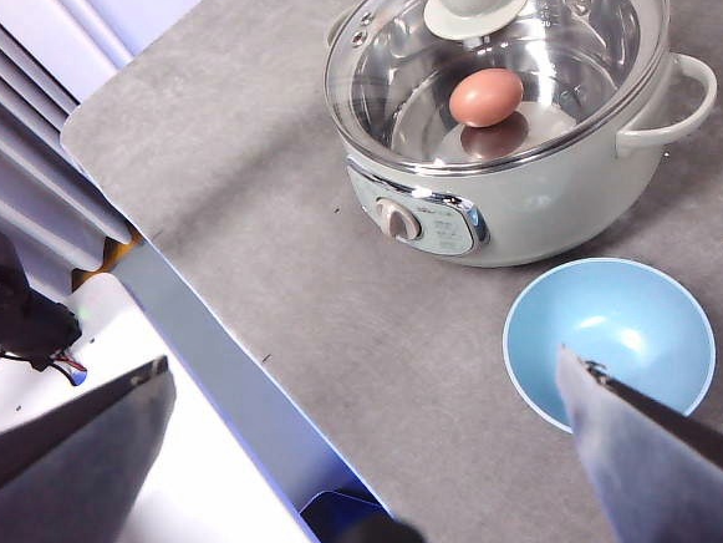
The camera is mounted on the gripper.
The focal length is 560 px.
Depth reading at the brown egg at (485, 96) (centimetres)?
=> Roughly 42.0 cm from the viewpoint.
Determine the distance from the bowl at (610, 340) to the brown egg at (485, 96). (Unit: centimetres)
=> Looks like 19.8 cm.
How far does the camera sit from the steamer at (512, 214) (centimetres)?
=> Depth: 36.4 cm.
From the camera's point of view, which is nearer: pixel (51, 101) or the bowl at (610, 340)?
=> That would be the bowl at (610, 340).
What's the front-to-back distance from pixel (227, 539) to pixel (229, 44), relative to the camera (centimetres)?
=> That's about 33.6 cm.
